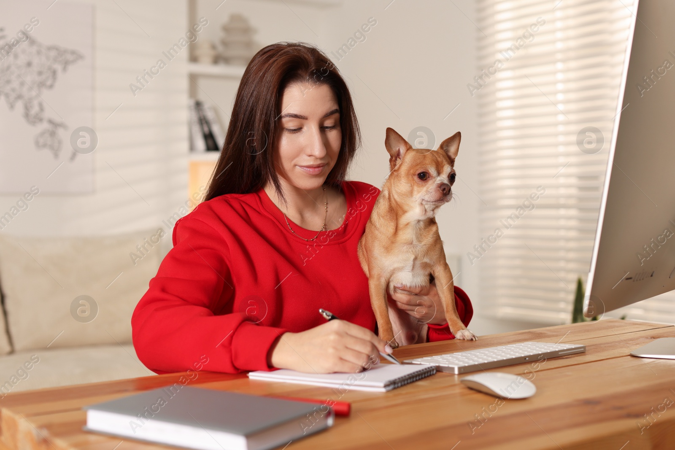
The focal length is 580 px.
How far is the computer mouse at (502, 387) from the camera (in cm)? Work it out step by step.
Edges: (460, 379), (536, 390)
Real size ≈ 11.2 cm
Size in pixels = √((536 − 460)² + (390 − 379)²) = 77 px
Distance from the camera = focal length × real size / size in pixels = 580 × 11.2 / 77 = 84.4 cm
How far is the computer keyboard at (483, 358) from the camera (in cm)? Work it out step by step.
Edges: (404, 362), (585, 346)
Real size ≈ 34.6 cm
Size in pixels = √((585 − 404)² + (362 − 346)²) = 182 px
Distance from the camera = focal length × real size / size in pixels = 580 × 34.6 / 182 = 110.3 cm
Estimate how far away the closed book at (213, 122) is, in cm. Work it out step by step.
Edges: (201, 101), (221, 148)
Real size ≈ 35.3 cm
Size in pixels = √((221 − 201)² + (148 − 101)²) = 51 px
Distance from the camera = focal length × real size / size in pixels = 580 × 35.3 / 51 = 401.5 cm
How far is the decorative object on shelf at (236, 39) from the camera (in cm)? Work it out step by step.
Edges: (238, 14), (238, 65)
Real size ≈ 35.8 cm
Size in pixels = 65 − 14 = 51 px
Distance from the camera = focal length × real size / size in pixels = 580 × 35.8 / 51 = 407.1 cm
